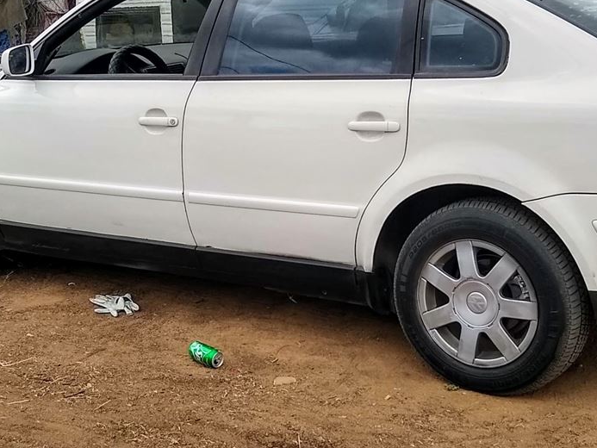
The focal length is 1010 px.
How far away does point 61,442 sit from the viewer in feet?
11.8

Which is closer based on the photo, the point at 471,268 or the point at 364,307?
the point at 471,268

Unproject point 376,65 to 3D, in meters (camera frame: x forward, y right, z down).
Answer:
(3.93, 0.31, -0.62)

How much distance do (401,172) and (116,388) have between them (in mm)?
1418

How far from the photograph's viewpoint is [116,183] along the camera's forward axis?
15.1 ft

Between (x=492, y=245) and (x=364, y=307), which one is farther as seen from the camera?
(x=364, y=307)

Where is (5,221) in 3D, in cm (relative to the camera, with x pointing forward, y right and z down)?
(513, -147, -1)

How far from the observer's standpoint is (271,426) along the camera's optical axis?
12.0 feet

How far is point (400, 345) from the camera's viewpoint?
440 cm

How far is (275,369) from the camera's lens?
419cm

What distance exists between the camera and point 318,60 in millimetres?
4100

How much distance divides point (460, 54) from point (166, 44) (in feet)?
5.43

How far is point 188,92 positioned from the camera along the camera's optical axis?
4348 millimetres

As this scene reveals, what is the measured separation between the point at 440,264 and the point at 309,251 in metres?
0.60

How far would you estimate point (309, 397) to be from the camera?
3.91 meters

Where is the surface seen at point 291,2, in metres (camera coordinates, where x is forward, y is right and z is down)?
(4.24, -0.03, -0.93)

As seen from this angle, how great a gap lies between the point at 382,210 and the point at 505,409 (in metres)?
0.87

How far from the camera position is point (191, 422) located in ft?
12.2

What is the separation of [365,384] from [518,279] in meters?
0.77

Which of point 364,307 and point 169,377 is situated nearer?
point 169,377

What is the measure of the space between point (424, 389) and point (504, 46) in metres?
1.34
